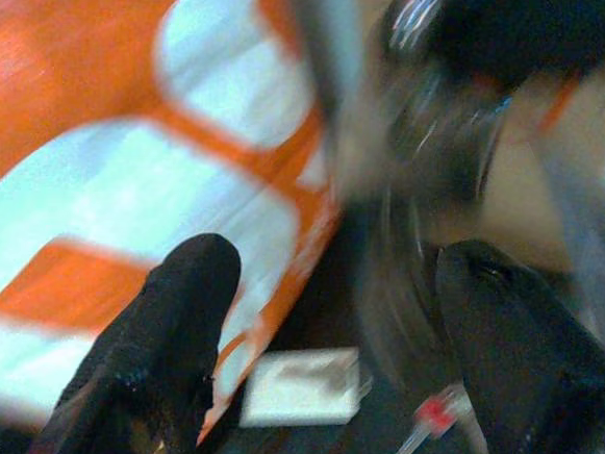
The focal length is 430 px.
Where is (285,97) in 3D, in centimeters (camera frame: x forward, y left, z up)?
(28.5, 1.1, 8.7)

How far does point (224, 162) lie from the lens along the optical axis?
249mm

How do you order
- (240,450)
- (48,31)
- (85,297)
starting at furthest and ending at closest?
(240,450)
(85,297)
(48,31)

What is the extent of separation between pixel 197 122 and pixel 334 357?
20.6 cm

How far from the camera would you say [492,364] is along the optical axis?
76 mm

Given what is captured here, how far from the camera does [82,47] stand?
0.582ft

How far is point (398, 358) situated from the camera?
320 millimetres

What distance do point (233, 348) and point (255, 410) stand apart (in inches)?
2.23

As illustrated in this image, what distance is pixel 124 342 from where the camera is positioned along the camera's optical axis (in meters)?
0.06

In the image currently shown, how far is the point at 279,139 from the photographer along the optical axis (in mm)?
288

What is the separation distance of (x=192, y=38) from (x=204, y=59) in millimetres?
13

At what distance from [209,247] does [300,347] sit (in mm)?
271

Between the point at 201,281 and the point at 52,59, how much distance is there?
14.6 cm

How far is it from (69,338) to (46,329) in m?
0.01

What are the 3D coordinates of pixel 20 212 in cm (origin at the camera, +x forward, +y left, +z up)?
(18.0, 12.2, 0.6)

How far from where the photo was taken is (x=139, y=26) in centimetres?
19.1

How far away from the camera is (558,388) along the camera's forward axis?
0.06 m

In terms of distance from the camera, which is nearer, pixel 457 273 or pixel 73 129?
pixel 457 273

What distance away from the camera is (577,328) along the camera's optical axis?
6.5 centimetres

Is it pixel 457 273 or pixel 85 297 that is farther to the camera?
pixel 85 297

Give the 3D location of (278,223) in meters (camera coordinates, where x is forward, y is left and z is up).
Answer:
(0.308, 0.017, 0.003)

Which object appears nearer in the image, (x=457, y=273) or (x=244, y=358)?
(x=457, y=273)

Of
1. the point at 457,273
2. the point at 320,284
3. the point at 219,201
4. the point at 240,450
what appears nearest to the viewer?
the point at 457,273
